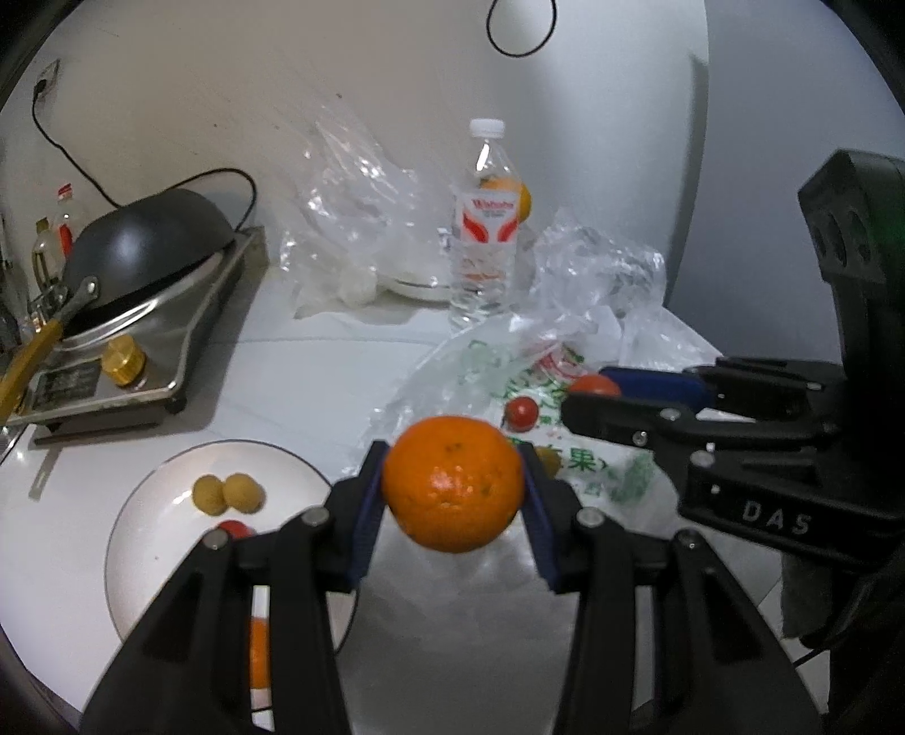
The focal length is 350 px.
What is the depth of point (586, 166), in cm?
61.1
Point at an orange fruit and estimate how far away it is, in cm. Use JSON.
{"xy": [453, 483], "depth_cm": 8.7}
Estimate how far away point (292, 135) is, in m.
0.450
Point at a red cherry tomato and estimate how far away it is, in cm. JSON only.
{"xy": [523, 411], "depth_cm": 25.7}
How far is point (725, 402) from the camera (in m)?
0.120
